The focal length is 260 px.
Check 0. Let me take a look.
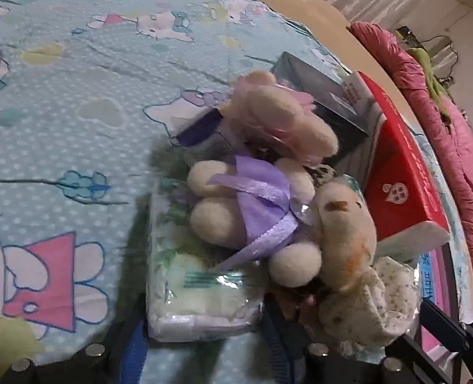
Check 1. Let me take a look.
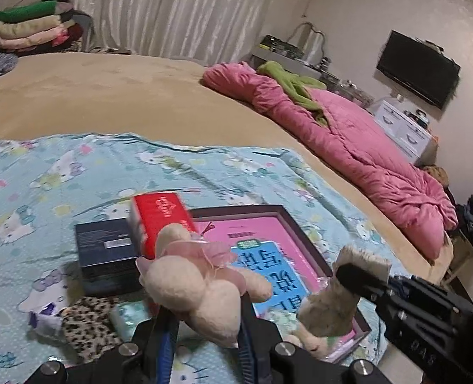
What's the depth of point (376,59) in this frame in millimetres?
2177 mm.

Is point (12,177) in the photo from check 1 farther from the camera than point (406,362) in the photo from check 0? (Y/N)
Y.

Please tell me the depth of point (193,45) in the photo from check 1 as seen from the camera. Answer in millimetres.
2651 mm.

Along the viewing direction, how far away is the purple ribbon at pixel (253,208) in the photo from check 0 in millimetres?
96 mm.

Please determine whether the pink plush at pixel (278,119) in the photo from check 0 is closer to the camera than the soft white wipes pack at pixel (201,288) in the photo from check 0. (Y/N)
N.

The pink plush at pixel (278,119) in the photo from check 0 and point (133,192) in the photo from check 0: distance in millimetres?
83 mm.

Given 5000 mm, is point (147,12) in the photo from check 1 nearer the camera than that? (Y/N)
Y.

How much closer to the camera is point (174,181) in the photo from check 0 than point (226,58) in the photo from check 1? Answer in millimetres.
2835 mm.

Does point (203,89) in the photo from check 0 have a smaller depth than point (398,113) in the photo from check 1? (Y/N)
Y.

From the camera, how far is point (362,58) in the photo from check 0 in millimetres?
739 mm.

